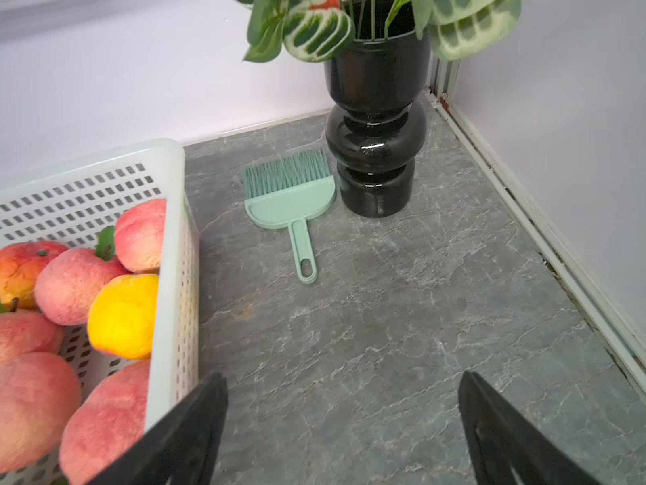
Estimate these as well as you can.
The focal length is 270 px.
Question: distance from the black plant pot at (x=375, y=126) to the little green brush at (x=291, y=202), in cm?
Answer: Straight line: 15.0 cm.

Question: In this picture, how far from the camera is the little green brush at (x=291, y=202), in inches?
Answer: That's 13.8 in.

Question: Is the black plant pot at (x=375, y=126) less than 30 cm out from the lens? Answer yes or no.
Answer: Yes

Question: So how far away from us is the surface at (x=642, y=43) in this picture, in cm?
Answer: Around 18.7 cm.

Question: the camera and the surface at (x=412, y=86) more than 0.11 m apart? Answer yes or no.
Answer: Yes

